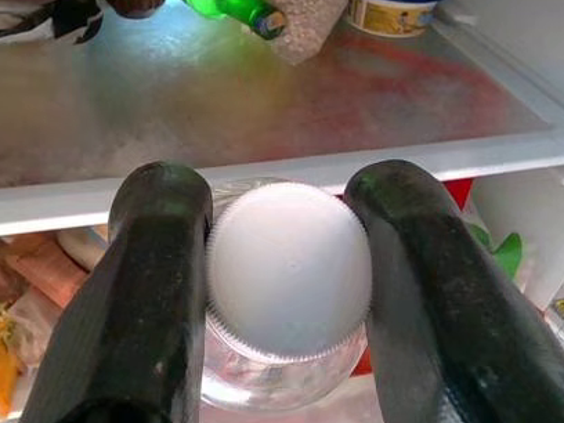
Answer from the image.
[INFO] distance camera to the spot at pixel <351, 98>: 46.7 cm
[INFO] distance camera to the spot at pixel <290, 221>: 8.9 cm
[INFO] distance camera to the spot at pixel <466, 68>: 53.6 cm
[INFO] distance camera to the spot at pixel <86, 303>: 6.7 cm
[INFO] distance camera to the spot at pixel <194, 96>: 44.0 cm
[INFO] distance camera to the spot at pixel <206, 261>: 8.6 cm
